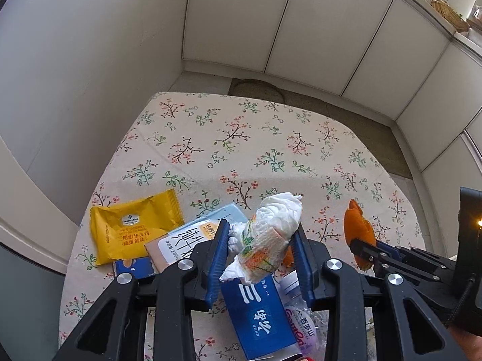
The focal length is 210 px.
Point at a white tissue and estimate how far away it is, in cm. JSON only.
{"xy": [260, 241], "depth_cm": 10.6}
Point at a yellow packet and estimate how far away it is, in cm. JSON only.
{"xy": [122, 227], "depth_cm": 20.9}
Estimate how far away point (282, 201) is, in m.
0.12
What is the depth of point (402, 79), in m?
0.79
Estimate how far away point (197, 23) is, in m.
0.67
